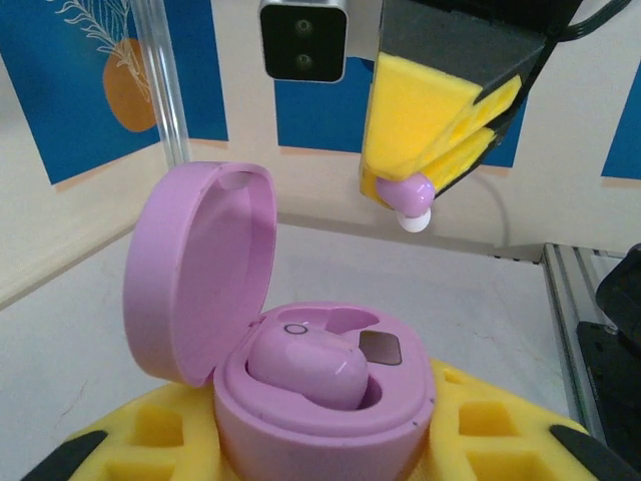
What is the true 3D distance from point column 474, row 126 to point column 601, row 345? No need to be exact.

44 cm.

How far is point column 474, row 126 from me, looking through this camera? No need to be exact.

14 cm.

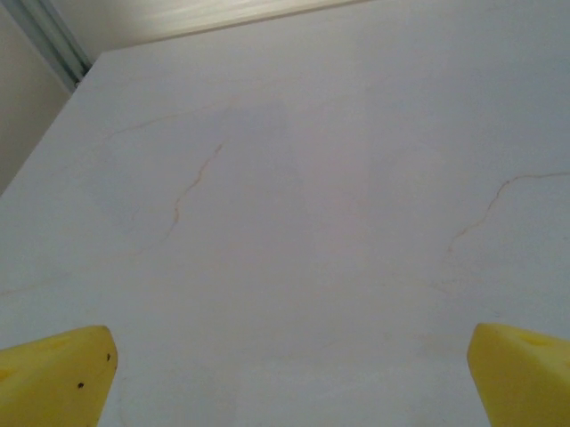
What is the true 3D distance from point column 74, row 375 to point column 311, row 36? No need to be exact.

39 cm.

How far is point column 74, row 375 from me, looking through this camera? No need to be exact.

8 cm.

